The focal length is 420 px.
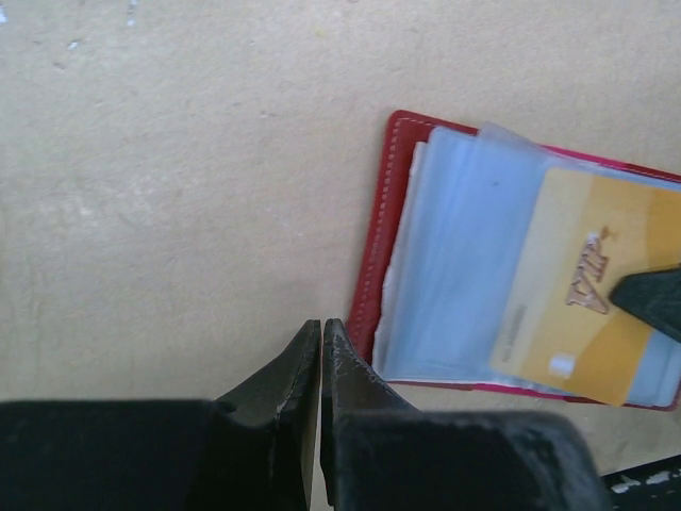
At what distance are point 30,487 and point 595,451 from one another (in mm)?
228

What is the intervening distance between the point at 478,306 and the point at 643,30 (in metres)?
0.128

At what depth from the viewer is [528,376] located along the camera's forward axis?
166 mm

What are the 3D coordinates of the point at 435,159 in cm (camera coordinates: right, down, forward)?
(3.3, -3.6, 15.0)

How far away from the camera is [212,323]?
15.6cm

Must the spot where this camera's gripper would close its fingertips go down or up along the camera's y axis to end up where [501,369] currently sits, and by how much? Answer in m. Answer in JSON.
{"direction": "down", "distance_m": 0.020}

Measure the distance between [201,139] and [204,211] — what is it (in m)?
0.025

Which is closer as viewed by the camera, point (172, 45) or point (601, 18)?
point (172, 45)

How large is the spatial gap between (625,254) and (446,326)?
2.88 inches

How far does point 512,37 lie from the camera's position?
0.156 m

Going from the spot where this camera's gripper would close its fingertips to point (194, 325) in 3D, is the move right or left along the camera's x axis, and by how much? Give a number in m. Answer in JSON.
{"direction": "left", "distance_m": 0.049}

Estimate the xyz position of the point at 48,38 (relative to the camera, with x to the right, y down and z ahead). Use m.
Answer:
(-0.096, -0.071, 0.133)

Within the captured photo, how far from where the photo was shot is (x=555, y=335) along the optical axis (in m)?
0.163

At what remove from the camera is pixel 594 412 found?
0.189 metres

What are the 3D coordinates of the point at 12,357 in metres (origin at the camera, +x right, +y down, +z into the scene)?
(-0.119, 0.035, 0.146)

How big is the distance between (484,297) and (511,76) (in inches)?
3.39

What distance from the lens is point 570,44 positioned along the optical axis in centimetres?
16.0

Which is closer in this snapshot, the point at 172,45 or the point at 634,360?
the point at 172,45

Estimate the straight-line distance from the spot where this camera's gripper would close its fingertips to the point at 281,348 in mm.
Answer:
24

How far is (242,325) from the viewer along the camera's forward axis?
15.8 cm

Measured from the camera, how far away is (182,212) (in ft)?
0.484

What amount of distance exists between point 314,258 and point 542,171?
0.301 feet

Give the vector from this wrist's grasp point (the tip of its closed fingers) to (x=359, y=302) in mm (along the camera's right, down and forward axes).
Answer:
(13, -8, 13)

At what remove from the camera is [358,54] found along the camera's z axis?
5.84 inches
